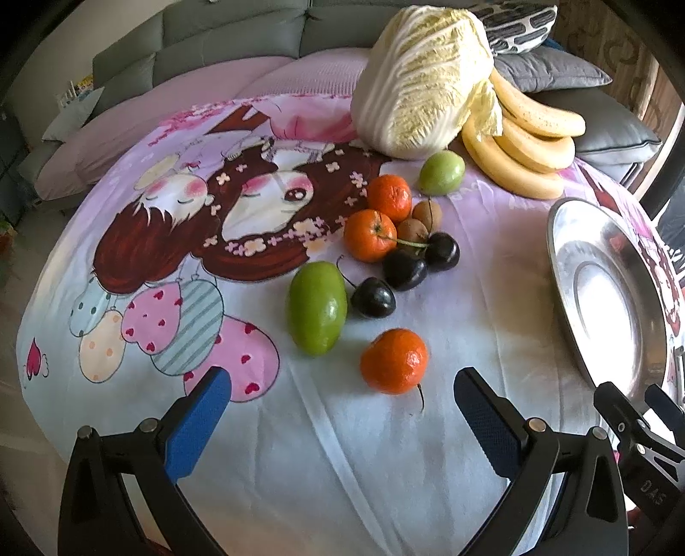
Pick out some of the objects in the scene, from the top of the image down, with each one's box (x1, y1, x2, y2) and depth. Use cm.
1. yellow banana: [462, 116, 564, 199]; 21.2 cm
2. green oval fruit: [418, 151, 465, 196]; 19.9 cm
3. dark cherry: [424, 232, 460, 271]; 17.1 cm
4. dark cherry: [382, 249, 428, 291]; 16.7 cm
5. green oval fruit: [286, 261, 348, 356]; 14.0 cm
6. dark cherry: [351, 277, 396, 318]; 15.5 cm

